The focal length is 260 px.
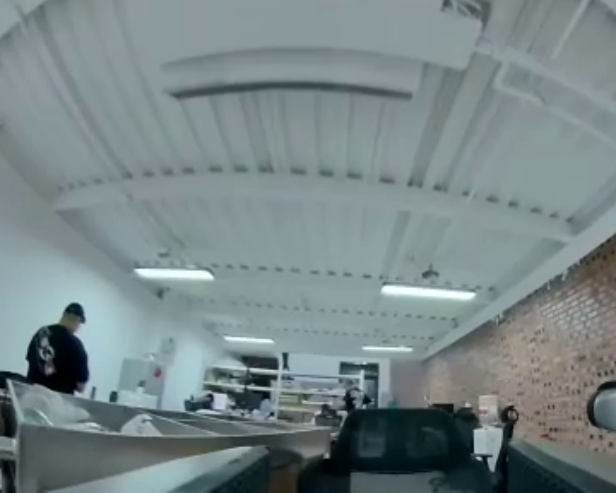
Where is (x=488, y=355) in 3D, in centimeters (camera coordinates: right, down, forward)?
(261.2, 153.1, 291.4)

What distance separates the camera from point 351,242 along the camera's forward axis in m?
3.007

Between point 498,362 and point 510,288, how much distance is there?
1078mm

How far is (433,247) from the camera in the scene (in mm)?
2770

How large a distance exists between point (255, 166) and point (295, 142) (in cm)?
44.5

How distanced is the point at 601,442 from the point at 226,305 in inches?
227.84

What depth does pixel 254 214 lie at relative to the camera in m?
2.896

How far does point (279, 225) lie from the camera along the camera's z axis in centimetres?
298.3

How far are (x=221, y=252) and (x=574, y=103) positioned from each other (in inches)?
155.06

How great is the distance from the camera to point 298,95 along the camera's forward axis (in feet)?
5.745

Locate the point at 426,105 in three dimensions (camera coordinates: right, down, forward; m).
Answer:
(0.710, -0.980, 1.573)

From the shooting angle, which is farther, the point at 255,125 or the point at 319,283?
the point at 319,283

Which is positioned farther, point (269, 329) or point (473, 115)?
point (269, 329)

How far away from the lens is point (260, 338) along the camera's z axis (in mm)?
4968

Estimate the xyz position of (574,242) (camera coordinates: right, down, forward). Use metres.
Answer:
(2.545, -0.228, 1.718)

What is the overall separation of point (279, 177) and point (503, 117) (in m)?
1.770

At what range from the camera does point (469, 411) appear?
2.725m

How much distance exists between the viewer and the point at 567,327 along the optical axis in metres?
1.570

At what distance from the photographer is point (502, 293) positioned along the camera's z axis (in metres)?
2.948

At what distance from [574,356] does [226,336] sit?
5.584m

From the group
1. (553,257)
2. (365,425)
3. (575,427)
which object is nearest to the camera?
(365,425)

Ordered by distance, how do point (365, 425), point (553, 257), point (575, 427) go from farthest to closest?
point (553, 257), point (575, 427), point (365, 425)

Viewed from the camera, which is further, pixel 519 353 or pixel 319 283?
pixel 319 283
